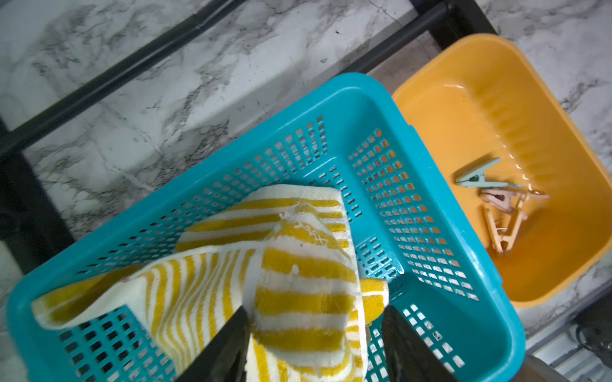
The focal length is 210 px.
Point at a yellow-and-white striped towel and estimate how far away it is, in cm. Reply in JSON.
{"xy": [239, 243], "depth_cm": 18.3}
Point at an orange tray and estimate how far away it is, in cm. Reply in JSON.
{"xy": [481, 108], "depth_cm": 26.2}
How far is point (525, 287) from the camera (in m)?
0.22
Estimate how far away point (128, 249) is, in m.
0.19
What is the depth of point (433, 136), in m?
0.27
